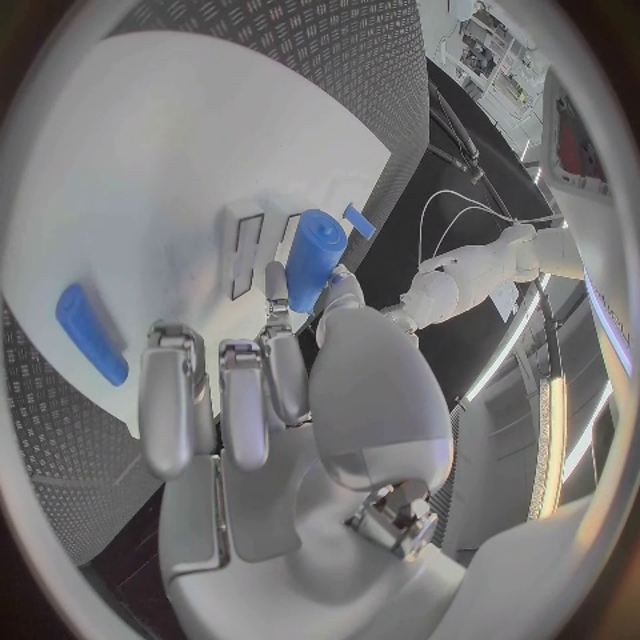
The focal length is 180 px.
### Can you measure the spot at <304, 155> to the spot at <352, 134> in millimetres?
64 millimetres

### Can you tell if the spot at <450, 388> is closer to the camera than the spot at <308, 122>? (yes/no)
no

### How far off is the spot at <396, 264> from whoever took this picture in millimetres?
737 millimetres

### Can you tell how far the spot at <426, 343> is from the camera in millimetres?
968 millimetres

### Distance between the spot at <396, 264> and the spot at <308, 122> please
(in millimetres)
754 millimetres

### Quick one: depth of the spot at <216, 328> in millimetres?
148 millimetres

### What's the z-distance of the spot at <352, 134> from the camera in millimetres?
128 millimetres

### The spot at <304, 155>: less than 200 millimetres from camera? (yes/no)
yes

